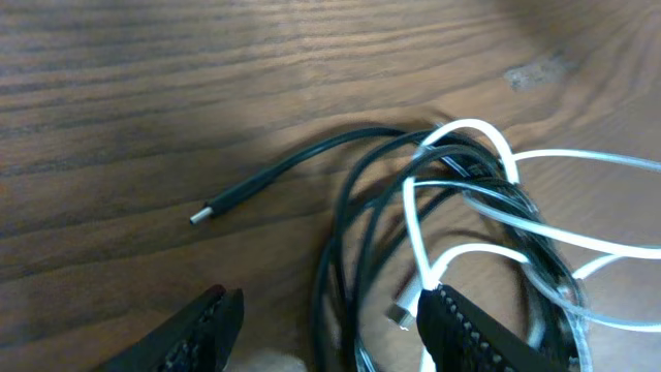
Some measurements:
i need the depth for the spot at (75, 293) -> Approximately 10.0 centimeters.
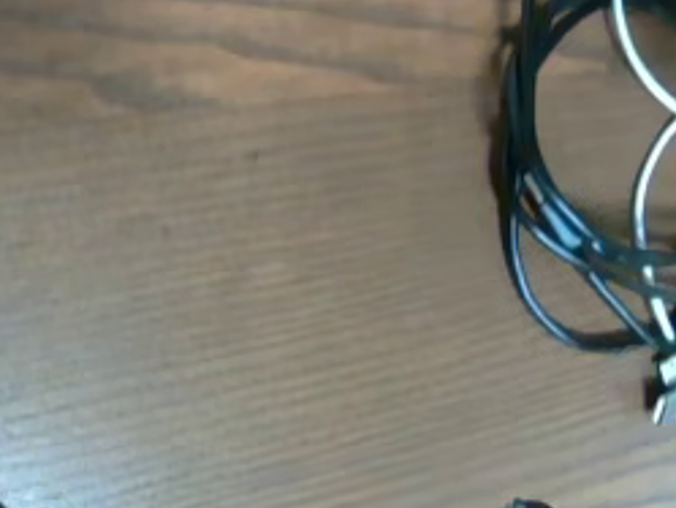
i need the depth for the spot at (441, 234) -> Approximately 31.9 centimeters.
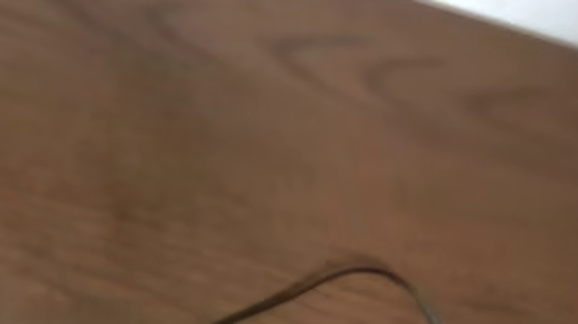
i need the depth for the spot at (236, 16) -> Approximately 55.9 centimeters.
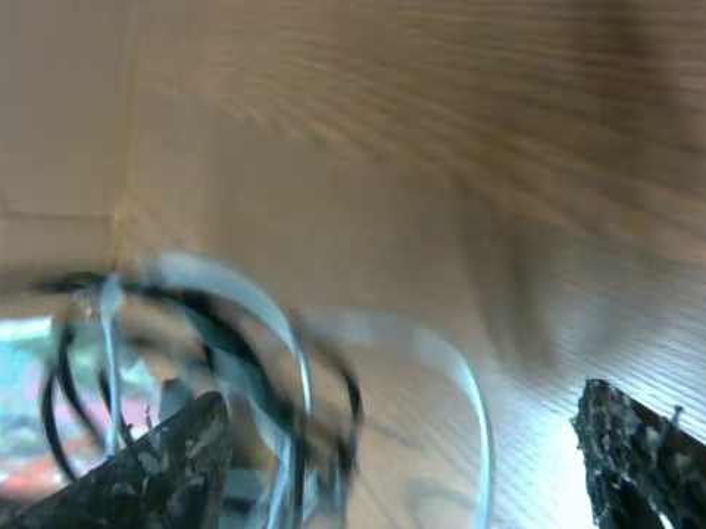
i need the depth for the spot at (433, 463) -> Approximately 33.0 centimeters.
